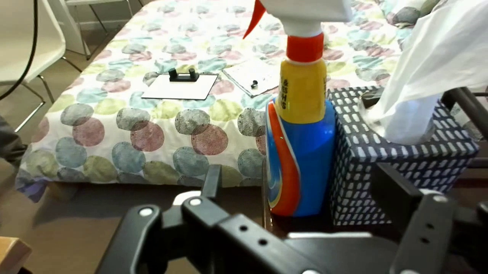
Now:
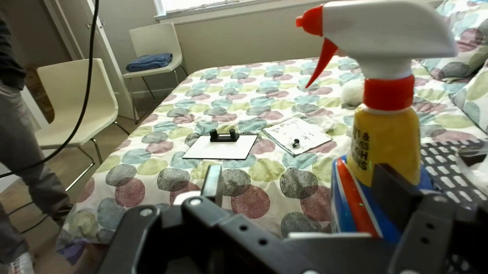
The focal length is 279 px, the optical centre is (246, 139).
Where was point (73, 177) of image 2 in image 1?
[22, 116]
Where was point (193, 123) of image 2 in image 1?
[151, 61]
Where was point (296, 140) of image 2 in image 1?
[255, 82]
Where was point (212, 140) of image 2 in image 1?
[171, 79]
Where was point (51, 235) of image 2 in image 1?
[7, 176]
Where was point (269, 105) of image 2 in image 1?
[229, 44]
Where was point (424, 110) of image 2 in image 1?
[374, 55]
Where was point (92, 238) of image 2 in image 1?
[53, 176]
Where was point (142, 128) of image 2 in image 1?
[95, 65]
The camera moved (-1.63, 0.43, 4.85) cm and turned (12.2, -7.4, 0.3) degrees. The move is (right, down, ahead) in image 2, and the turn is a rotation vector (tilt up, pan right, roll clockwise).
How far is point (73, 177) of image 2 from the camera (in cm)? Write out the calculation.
In image 1: (22, 116)
Lens distortion: small
Corrected for the turn = (22, 116) rotated by (-12.2, 7.4, -0.3) degrees = (75, 176)
Disparity in x = 75 - 73 = 2 px, too small to triangulate
Estimated depth ≈ 200.4 cm
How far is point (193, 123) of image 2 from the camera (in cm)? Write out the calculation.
In image 1: (151, 61)
Lens distortion: small
Corrected for the turn = (151, 61) rotated by (-12.2, 7.4, -0.3) degrees = (192, 124)
Disparity in x = 192 - 193 = -1 px, too small to triangulate
Estimated depth ≈ 147.9 cm
